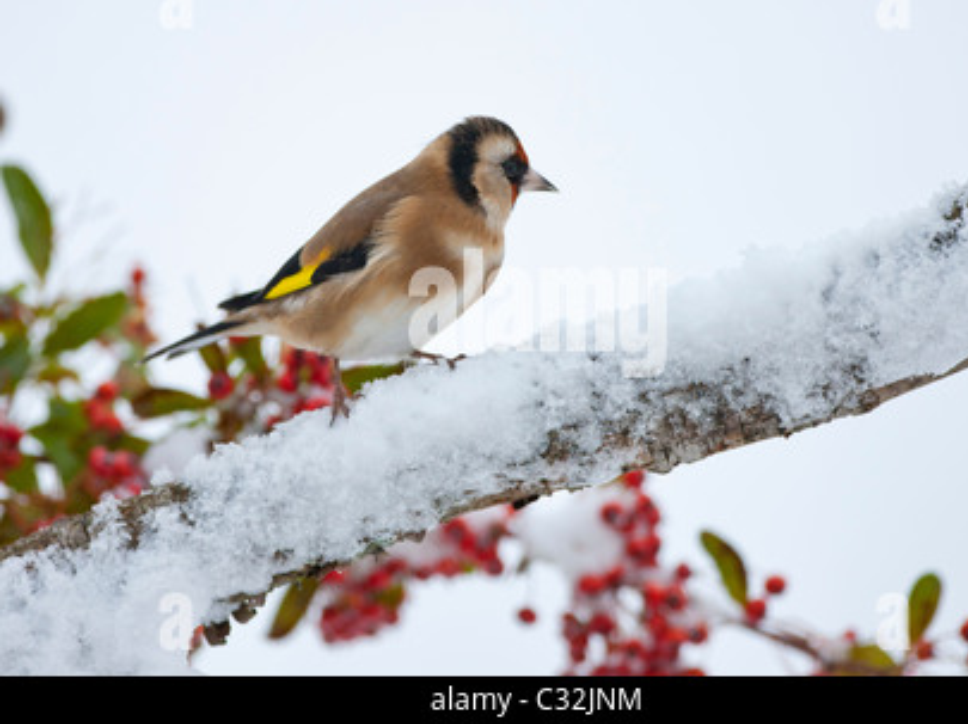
As far as I can tell, the bird located at (388, 256) is 45.3 cm from the camera.
Edge to edge, the bird located at (388, 256) spans 5.4 cm.
The actual distance between the bird located at (388, 256) and the green leaf located at (87, 323) is close to 10.4 cm.
Setting the bird located at (388, 256) against the green leaf located at (87, 323), the bigger one is the bird.
